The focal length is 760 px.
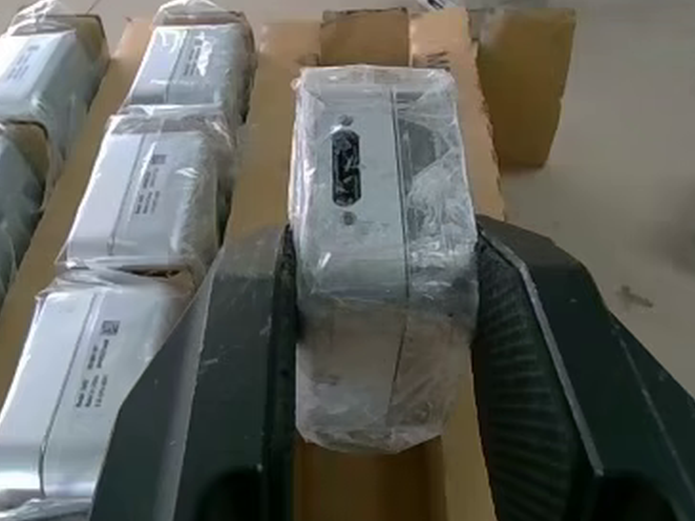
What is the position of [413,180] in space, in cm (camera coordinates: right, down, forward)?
(0.8, -1.0, 9.6)

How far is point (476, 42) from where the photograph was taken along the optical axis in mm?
205

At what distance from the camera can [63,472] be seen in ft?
0.368

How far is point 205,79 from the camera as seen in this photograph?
18.0cm

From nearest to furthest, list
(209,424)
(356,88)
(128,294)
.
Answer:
(209,424), (356,88), (128,294)

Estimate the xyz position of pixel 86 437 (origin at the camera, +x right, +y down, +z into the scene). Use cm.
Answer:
(-4.0, 2.7, 11.5)

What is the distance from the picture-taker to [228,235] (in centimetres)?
16.5

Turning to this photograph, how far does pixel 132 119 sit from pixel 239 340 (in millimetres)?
114

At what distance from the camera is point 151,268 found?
0.462ft

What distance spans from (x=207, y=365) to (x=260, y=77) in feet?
0.489

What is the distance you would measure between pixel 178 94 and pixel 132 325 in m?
0.068

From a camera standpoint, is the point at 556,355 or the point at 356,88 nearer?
the point at 556,355

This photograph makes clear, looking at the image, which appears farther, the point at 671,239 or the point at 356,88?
the point at 671,239

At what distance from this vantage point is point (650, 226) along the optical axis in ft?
0.693

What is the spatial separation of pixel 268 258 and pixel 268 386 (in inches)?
0.87

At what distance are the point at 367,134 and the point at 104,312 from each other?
0.060 metres

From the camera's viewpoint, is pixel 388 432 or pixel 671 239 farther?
pixel 671 239

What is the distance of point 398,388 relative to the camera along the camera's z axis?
98 millimetres

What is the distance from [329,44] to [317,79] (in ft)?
0.326

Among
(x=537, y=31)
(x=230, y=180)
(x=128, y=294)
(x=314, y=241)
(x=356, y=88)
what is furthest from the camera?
(x=537, y=31)

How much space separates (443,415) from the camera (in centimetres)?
10.3

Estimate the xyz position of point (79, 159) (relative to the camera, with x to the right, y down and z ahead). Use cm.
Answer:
(-6.7, -2.5, 18.2)

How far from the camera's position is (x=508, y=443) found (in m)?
0.077
